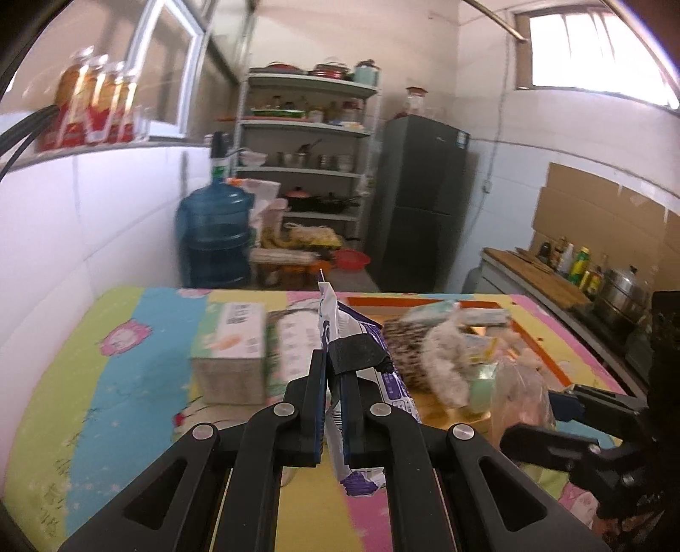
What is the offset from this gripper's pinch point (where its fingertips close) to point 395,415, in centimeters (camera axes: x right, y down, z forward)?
(1.9, 0.4, -5.6)

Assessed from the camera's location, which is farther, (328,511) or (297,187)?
(297,187)

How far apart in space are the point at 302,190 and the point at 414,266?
111.5 cm

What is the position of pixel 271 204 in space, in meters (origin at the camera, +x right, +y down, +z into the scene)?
(-0.325, -0.444, 1.269)

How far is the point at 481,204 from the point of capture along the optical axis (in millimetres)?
1826

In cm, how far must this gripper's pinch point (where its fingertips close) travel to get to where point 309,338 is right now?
11.6

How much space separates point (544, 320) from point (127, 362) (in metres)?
0.762

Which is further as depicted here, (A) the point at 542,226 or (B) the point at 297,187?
(B) the point at 297,187

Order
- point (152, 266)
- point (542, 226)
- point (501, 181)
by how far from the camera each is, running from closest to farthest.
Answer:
point (152, 266) → point (542, 226) → point (501, 181)

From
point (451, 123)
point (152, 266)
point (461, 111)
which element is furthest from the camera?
point (451, 123)

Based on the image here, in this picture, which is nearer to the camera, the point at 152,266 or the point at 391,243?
the point at 152,266

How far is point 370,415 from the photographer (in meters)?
0.074

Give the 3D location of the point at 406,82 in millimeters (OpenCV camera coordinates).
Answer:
(650, -1915, 1778)

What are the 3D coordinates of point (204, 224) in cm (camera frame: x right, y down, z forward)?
(-46.5, -23.4, 83.2)

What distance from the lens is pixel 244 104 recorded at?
1417mm

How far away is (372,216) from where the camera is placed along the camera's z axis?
2.226 m

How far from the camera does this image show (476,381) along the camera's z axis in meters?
0.243

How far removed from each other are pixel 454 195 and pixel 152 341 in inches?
84.50

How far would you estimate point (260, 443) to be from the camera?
0.208 ft

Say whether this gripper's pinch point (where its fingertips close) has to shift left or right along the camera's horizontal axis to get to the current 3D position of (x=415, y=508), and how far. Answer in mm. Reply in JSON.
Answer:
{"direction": "right", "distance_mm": 18}

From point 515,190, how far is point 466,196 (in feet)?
1.862

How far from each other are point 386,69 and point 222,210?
2086 millimetres

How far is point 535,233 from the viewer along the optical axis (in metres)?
1.319

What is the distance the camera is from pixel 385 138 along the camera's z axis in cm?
191.5

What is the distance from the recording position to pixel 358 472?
0.085m

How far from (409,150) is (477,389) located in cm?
183.1

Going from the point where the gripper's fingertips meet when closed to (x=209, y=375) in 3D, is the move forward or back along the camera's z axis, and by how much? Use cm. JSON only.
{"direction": "forward", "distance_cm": 6.8}
